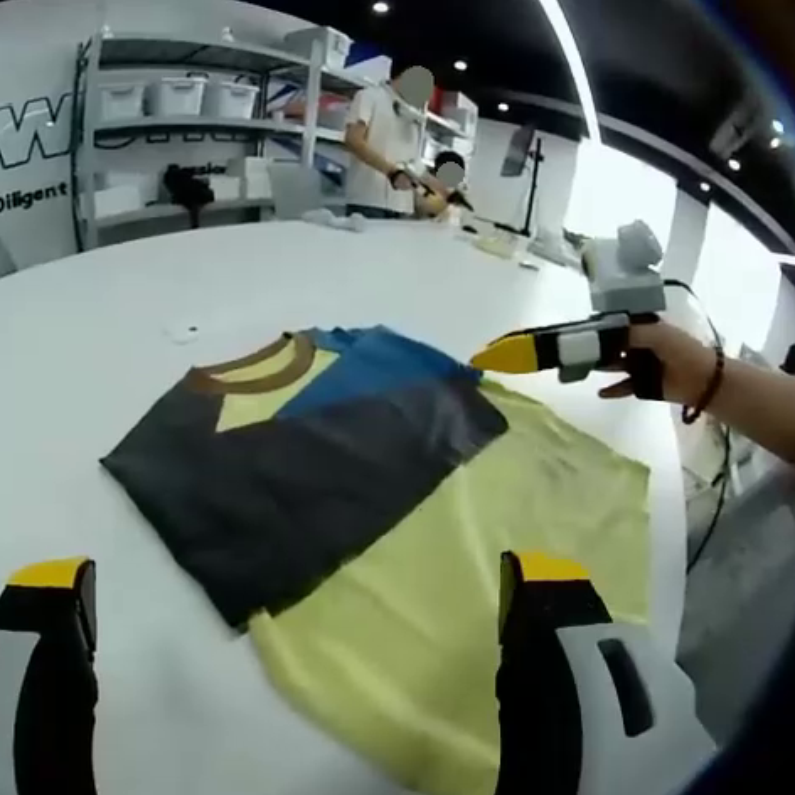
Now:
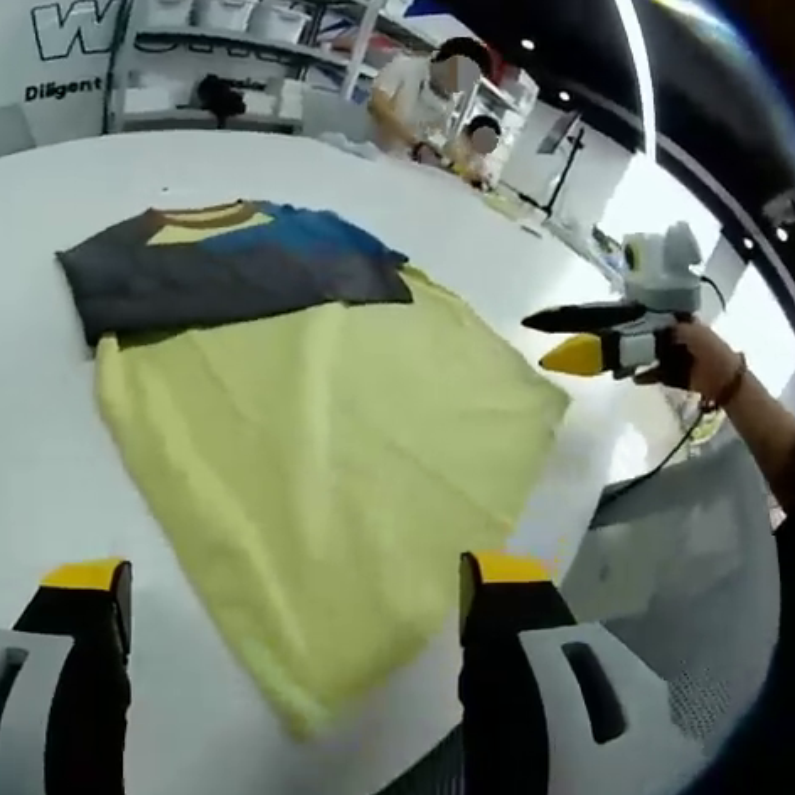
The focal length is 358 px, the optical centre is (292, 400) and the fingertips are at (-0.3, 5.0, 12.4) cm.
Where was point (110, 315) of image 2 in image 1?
[242, 577]
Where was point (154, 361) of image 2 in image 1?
[321, 622]
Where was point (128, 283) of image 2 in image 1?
[231, 511]
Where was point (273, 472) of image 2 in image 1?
[480, 690]
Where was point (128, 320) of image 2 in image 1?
[270, 579]
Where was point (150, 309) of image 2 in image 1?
[284, 550]
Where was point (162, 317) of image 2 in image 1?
[304, 560]
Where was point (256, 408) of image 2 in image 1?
[436, 624]
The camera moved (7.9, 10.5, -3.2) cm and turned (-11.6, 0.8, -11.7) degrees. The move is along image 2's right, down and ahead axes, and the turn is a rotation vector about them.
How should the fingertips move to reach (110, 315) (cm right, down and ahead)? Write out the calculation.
Same point in image 1: (242, 577)
Lens distortion: too large to triangulate
Depth ≈ 21.6 cm
Right of the camera ≈ -12.4 cm
Down from the camera ≈ -5.8 cm
Offset = (right, down, depth) - fingertips = (-12.4, -5.8, 21.6) - (-0.3, 5.0, 12.4) = (-12.1, -10.8, 9.2) cm
If I closed now, would that point be between the fingertips? no
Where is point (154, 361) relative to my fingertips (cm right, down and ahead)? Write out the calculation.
Same point in image 1: (321, 622)
Lens distortion: too large to triangulate
Depth ≈ 20.9 cm
Right of the camera ≈ -8.6 cm
Down from the camera ≈ -2.4 cm
Offset = (right, down, depth) - fingertips = (-8.6, -2.4, 20.9) - (-0.3, 5.0, 12.4) = (-8.3, -7.4, 8.5) cm
If I closed now, would that point be between the fingertips? no
